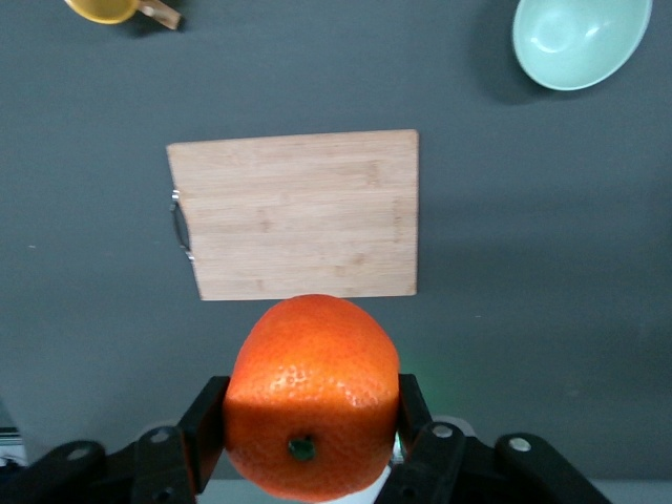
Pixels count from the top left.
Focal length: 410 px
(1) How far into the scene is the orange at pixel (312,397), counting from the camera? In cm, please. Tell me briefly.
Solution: The distance from the camera to the orange at pixel (312,397) is 12.8 cm.
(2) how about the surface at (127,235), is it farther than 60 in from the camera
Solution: no
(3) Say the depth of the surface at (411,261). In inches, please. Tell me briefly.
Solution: The surface at (411,261) appears at a camera distance of 23.2 in.
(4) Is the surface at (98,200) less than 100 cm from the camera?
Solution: yes
